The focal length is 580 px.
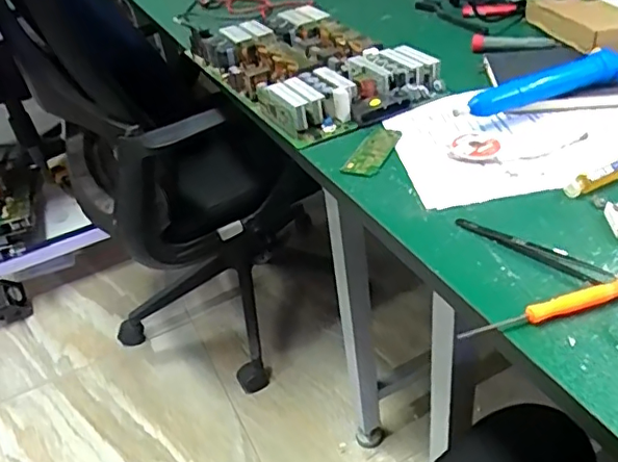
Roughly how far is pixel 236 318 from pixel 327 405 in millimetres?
359

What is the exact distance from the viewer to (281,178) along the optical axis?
3.593 ft

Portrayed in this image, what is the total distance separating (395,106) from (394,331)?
908 mm

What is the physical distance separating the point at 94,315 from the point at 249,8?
95.7cm

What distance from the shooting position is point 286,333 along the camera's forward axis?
1462mm

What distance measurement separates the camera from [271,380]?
4.388 feet

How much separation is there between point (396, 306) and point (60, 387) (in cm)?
85.7

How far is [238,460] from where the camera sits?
47.50 inches

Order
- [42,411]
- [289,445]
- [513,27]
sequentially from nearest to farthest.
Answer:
1. [513,27]
2. [289,445]
3. [42,411]

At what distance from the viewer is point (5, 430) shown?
1312 millimetres

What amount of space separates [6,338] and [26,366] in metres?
0.16

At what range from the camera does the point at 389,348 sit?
4.832 feet

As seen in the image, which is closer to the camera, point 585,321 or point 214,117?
point 585,321

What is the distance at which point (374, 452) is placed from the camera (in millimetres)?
1157

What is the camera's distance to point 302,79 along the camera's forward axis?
674 mm

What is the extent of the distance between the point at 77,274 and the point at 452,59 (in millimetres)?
1358

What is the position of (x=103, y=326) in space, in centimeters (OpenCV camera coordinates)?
(-55.0, 25.5, 156.8)

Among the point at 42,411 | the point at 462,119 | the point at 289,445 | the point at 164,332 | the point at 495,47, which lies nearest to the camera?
the point at 462,119

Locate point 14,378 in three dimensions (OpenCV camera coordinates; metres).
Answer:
(-0.741, 0.370, 1.472)

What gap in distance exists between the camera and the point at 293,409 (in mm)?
1279

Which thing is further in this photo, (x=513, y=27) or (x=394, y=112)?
(x=513, y=27)

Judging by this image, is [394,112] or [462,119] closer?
[462,119]

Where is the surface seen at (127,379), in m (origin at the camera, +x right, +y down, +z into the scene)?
(-0.442, 0.361, 1.425)
